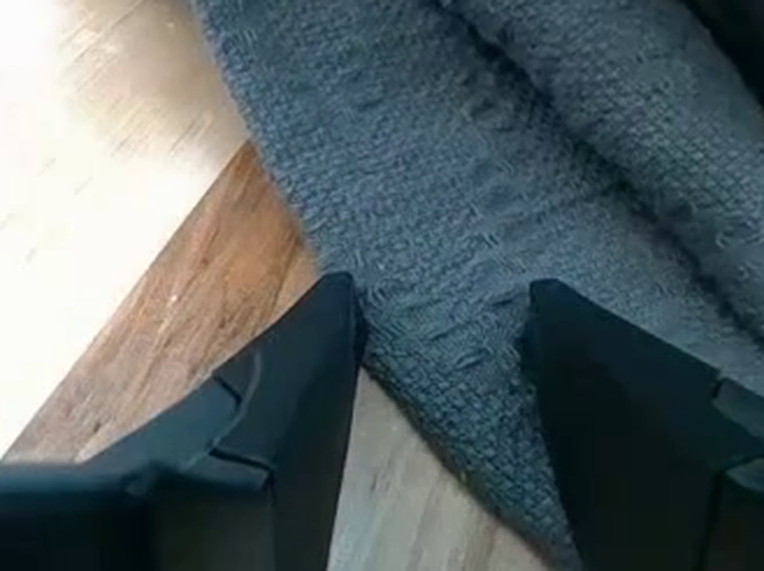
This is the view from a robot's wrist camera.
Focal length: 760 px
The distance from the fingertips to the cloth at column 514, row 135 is 3.1 cm.
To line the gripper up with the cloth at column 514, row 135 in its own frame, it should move 1.1 cm to the right and 2.4 cm up.
